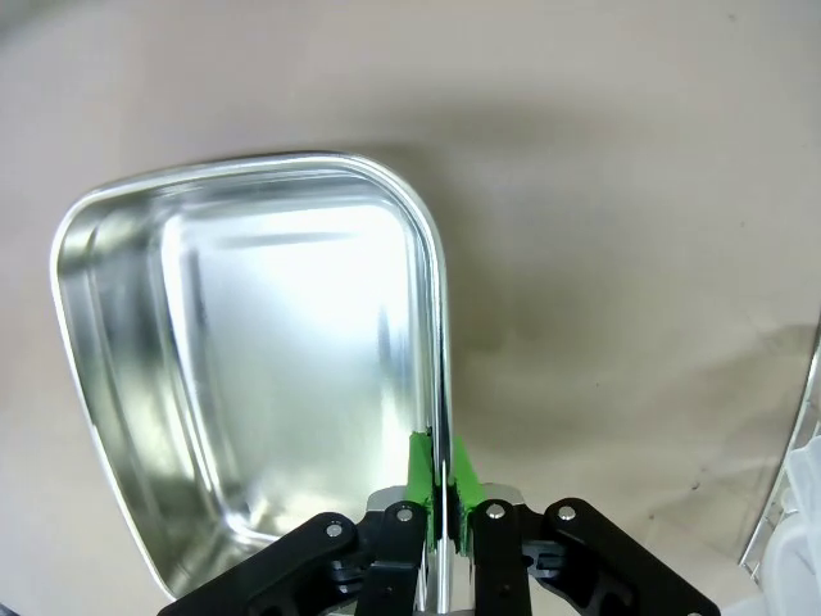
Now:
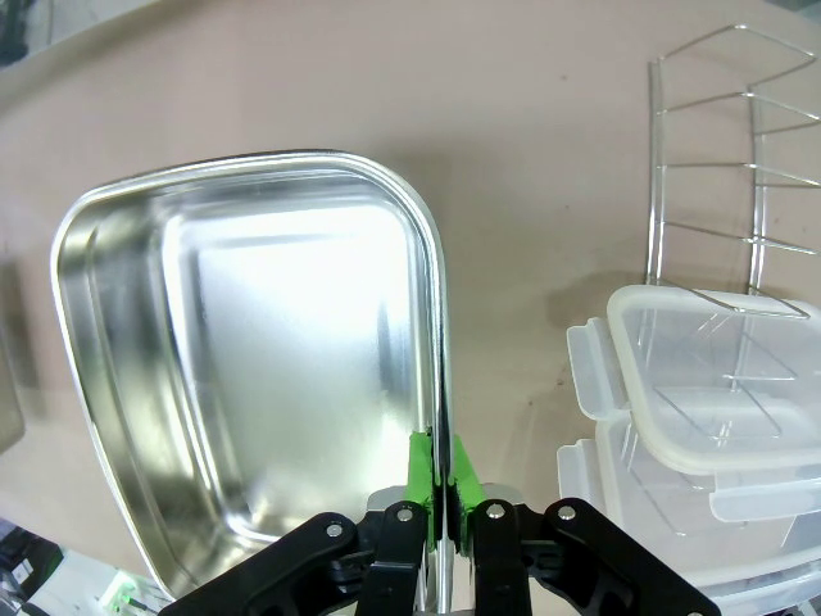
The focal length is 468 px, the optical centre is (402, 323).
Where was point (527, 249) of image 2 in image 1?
[678, 292]
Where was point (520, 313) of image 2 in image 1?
[653, 399]
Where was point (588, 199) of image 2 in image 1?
[769, 208]
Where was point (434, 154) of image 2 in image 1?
[515, 112]
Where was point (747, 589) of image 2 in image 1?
out of view
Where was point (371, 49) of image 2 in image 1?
out of view
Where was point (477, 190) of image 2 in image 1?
[597, 183]
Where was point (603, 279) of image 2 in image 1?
[777, 338]
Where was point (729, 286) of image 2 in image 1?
out of view
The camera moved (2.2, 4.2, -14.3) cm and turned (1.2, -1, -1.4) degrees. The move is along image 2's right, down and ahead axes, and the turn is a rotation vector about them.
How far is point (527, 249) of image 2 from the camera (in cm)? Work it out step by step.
Match in image 1: (678, 292)
Lens distortion: too large to triangulate
Estimated depth ≈ 28.9 cm
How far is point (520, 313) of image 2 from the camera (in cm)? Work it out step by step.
Match in image 1: (653, 399)
Lens distortion: too large to triangulate
Estimated depth ≈ 30.2 cm
